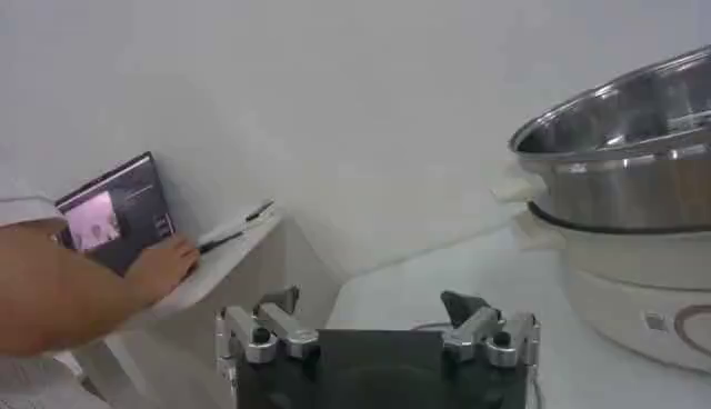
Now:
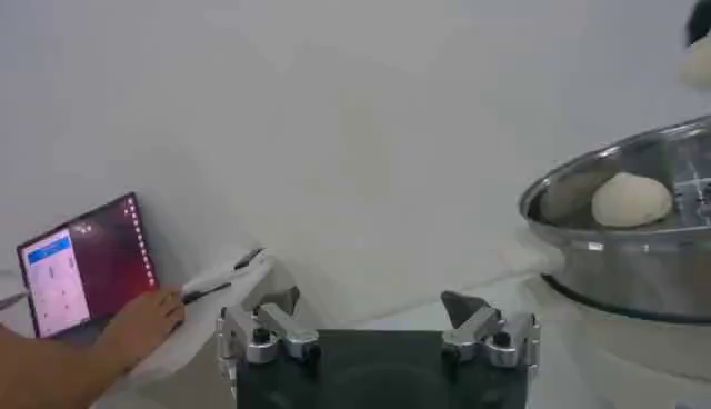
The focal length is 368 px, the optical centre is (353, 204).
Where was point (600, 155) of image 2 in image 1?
[595, 94]
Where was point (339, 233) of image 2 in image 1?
[345, 185]
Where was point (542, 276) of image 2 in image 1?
[528, 206]
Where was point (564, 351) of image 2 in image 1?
[556, 285]
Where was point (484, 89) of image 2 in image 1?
[487, 36]
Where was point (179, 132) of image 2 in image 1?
[188, 90]
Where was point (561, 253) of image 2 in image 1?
[544, 180]
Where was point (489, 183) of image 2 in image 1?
[491, 132]
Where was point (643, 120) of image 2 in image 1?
[649, 62]
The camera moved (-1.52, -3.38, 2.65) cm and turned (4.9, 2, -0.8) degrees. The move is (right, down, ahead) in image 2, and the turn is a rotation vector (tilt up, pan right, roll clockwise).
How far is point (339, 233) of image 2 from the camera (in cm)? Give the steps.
In image 1: (345, 185)
Lens distortion: small
Without the rotation = (345, 185) rotated by (-4.9, -2, 0.8) degrees = (332, 216)
Disparity in y = 216 − 233 = -17 px
Pixels from centre = 216 − 204 = 12 px
Depth = (focal length × move down − pixels from centre × move ahead) / disparity = (368 × (-3.38) − 12 × 2.65) / (-17) = (-1243.84 − 31.8) / (-17) = -1275.64 / (-17) = 75.0 cm
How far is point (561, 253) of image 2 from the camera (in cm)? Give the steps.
In image 1: (544, 180)
Lens distortion: small
Without the rotation = (544, 180) rotated by (-4.9, -2, 0.8) degrees = (528, 214)
Disparity in y = 214 − 253 = -39 px
Pixels from centre = 214 − 204 = 10 px
Depth = (focal length × move down − pixels from centre × move ahead) / disparity = (368 × (-3.38) − 10 × 2.65) / (-39) = (-1243.84 − 26.5) / (-39) = -1270.34 / (-39) = 32.6 cm
